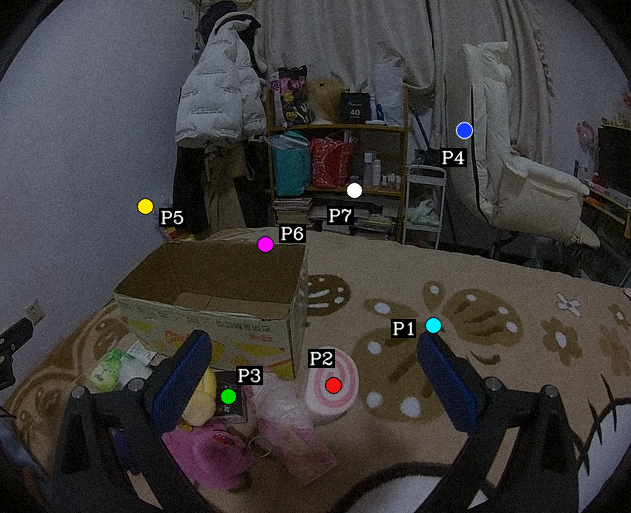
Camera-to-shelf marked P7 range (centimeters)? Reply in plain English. 117.3 cm, roughly.
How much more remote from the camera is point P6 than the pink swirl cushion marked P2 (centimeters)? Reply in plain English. by 12.1 cm
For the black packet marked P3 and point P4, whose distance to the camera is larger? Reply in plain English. Point P4.
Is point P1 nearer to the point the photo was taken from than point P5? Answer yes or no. yes
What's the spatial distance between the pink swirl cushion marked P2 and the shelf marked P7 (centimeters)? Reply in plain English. Roughly 108.4 cm.
